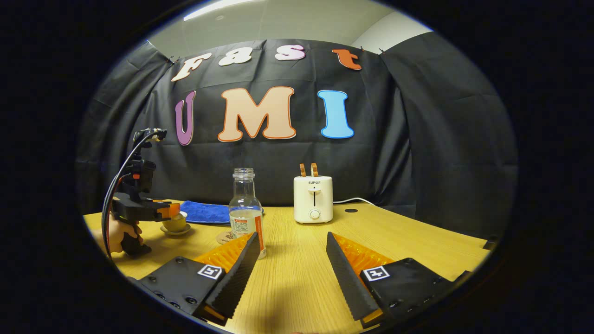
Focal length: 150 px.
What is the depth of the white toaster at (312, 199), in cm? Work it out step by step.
Physical span ≈ 12.6 cm
Edge pixels: (293, 199), (332, 199)
Span in pixels = 332 - 293 = 39 px
Distance from the camera = focal length · physical span / span in pixels = 150 · 12.6 / 39 = 48.5 cm
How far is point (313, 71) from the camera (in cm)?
68.5
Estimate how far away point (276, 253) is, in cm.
27.7
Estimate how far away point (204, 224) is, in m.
0.398
